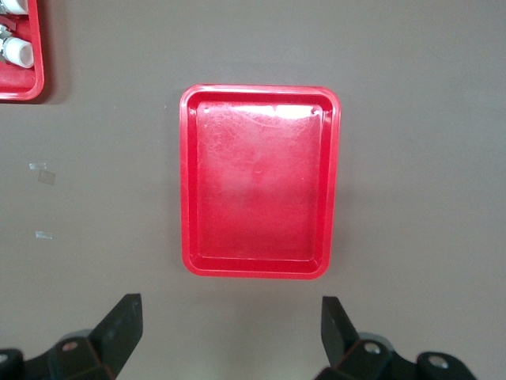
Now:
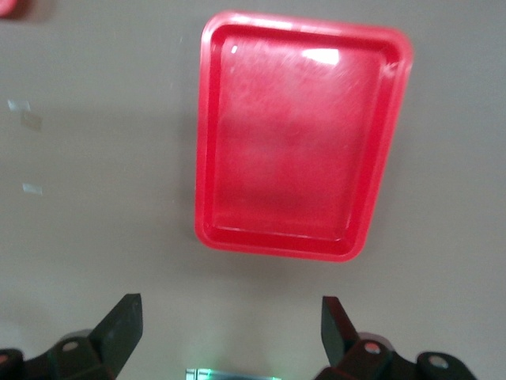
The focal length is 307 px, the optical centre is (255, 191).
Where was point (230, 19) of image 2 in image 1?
[201, 89]
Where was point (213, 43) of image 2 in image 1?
[189, 107]
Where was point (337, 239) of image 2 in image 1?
[307, 260]
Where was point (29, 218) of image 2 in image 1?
[39, 262]
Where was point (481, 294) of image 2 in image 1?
[445, 303]
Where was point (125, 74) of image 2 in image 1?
[122, 135]
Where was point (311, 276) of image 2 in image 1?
[290, 298]
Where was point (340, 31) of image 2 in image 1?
[284, 92]
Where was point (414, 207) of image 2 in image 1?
[369, 226]
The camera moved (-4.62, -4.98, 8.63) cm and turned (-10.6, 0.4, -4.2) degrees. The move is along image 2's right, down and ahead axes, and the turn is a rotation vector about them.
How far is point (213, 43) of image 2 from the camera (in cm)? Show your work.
In image 1: (189, 107)
Lens distortion: small
Corrected for the turn = (189, 107) rotated by (10.6, -0.4, 4.2) degrees = (191, 37)
Disparity in x = 191 - 213 = -22 px
Pixels from centre = 191 - 255 = -64 px
Depth = (focal length * move right - pixels from centre * move ahead) / disparity = (307 * (-4.62) - (-64) * 8.63) / (-22) = (-1418.34 - (-552.32)) / (-22) = -866.02 / (-22) = 39.4 cm
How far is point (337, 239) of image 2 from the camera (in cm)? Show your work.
In image 1: (307, 260)
Lens distortion: small
Corrected for the turn = (307, 260) rotated by (10.6, -0.4, 4.2) degrees = (301, 206)
Disparity in x = 301 - 337 = -36 px
Pixels from centre = 301 - 255 = 46 px
Depth = (focal length * move right - pixels from centre * move ahead) / disparity = (307 * (-4.62) - 46 * 8.63) / (-36) = (-1418.34 - 396.98) / (-36) = -1815.32 / (-36) = 50.4 cm
